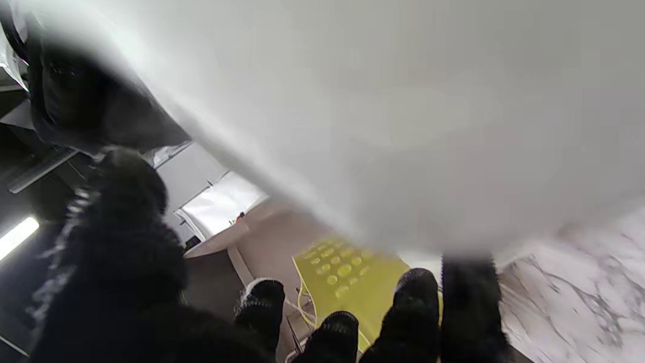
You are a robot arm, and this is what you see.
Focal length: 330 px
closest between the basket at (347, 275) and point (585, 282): Point (585, 282)
